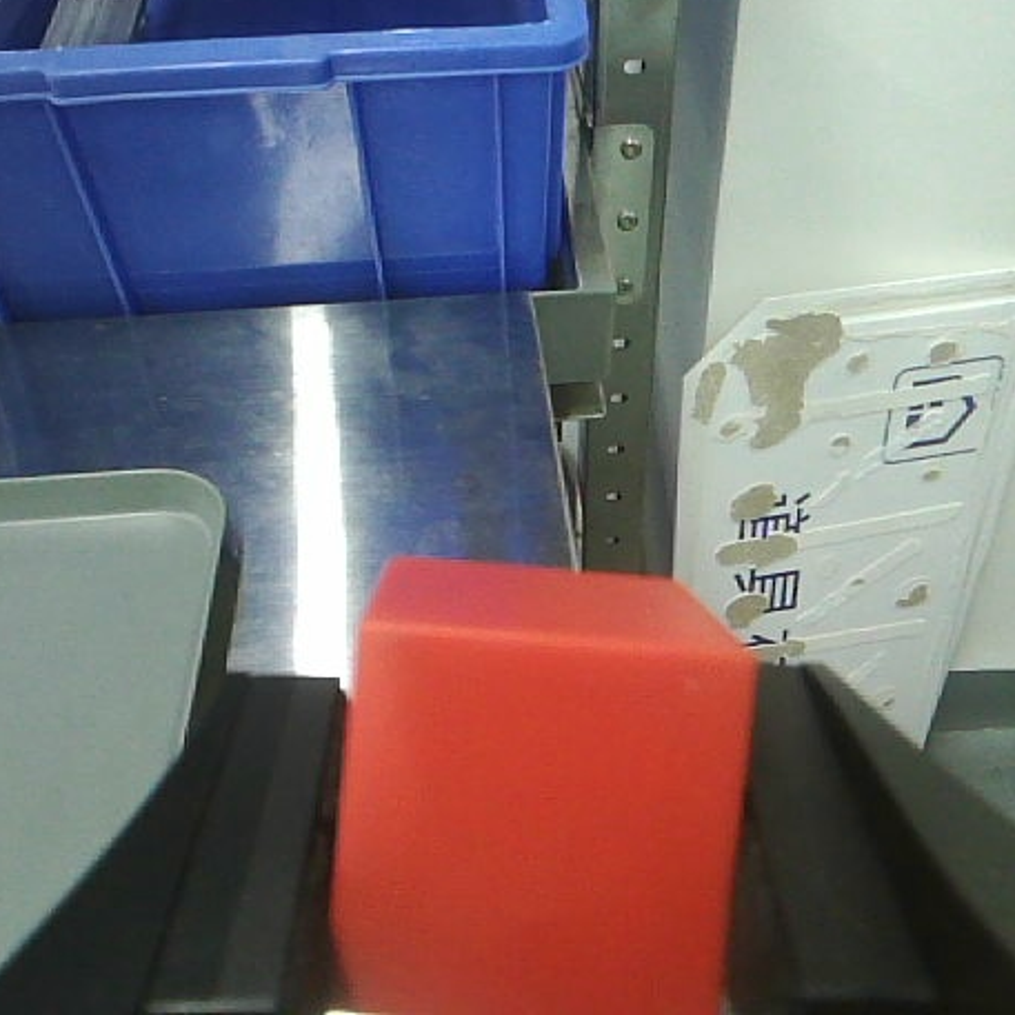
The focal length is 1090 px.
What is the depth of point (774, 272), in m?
0.846
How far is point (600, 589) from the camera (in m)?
0.107
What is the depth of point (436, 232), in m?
0.561
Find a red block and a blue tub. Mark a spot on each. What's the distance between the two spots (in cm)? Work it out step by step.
Red block: at (549, 738), depth ≈ 8.8 cm
Blue tub: at (327, 125), depth ≈ 50.9 cm
Offset across the image ≈ 19.5 cm
Depth offset = 50.9 − 8.8 = 42.1 cm
Straight-line distance = √(offset across the image² + depth offset²) = √(19.5² + 42.1²) = 46.4 cm
